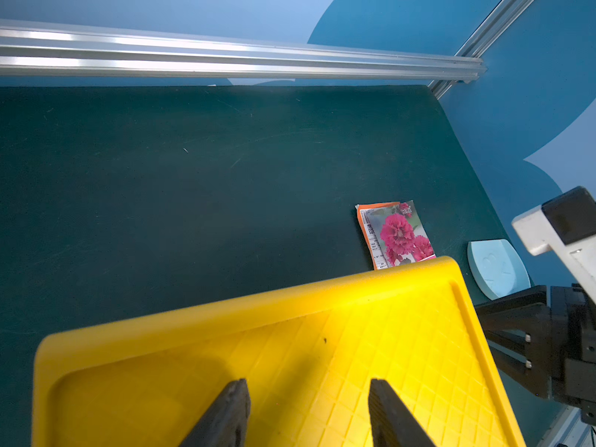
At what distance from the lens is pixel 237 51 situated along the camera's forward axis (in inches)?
14.10

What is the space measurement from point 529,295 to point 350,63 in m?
0.409

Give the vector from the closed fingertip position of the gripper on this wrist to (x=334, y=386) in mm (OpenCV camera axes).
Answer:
(13, 19, 24)

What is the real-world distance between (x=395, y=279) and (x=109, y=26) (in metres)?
0.415

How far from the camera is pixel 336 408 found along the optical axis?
113 millimetres

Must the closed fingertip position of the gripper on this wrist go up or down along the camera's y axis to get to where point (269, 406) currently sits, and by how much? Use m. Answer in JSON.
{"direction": "down", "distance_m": 0.020}

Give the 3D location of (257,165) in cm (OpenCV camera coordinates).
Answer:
(-5.8, -7.8, 37.1)

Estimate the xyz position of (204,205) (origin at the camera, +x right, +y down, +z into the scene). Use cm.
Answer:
(-11.9, -2.1, 33.0)

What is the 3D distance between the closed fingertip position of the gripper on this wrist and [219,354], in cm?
4.2

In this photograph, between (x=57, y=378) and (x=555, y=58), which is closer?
(x=57, y=378)

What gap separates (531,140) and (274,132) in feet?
1.796

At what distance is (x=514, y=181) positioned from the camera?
55.7 cm

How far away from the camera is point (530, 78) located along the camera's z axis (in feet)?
1.625

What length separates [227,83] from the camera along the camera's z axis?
0.414 m

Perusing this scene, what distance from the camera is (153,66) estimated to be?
1.054 ft

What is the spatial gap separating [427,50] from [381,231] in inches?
15.97

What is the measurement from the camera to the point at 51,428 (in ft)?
0.277

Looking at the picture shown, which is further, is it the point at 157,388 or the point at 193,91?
the point at 193,91

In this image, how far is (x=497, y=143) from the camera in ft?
1.871

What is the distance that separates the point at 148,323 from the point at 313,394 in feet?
0.253

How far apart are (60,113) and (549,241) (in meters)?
0.495

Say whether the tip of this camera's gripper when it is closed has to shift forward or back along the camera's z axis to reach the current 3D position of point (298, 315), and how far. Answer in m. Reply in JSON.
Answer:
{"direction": "forward", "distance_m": 0.025}

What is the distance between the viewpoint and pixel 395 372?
4.99 inches

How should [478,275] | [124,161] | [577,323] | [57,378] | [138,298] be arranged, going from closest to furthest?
[57,378] < [577,323] < [138,298] < [124,161] < [478,275]

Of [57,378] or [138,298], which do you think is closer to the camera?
[57,378]

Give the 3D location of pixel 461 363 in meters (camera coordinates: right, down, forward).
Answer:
(0.098, 0.078, 0.141)

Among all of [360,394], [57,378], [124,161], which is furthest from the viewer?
[124,161]
